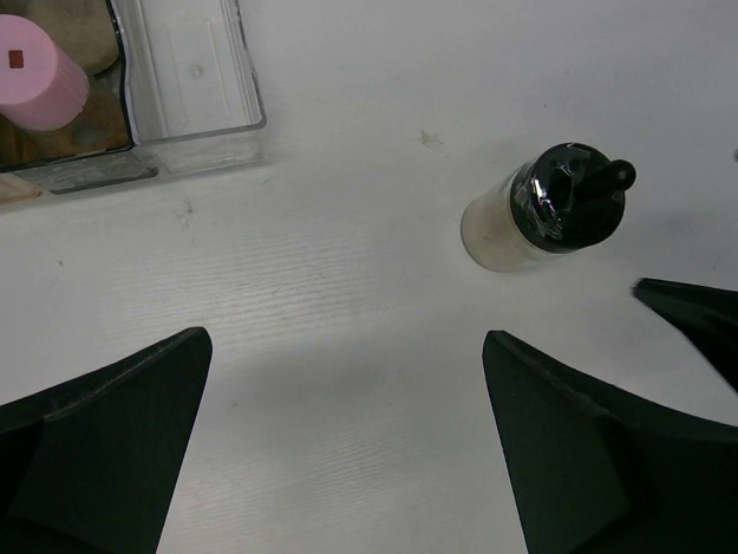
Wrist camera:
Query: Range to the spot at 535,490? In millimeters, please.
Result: Somewhere near 105 mm.
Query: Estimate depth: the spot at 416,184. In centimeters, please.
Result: Around 36.8 cm.
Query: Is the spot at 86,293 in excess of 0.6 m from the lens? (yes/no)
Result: No
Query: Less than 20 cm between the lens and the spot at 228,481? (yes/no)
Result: No
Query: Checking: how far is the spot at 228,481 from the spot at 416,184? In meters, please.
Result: About 0.261 m apart.
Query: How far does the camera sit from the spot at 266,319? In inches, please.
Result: The depth is 13.3 in.
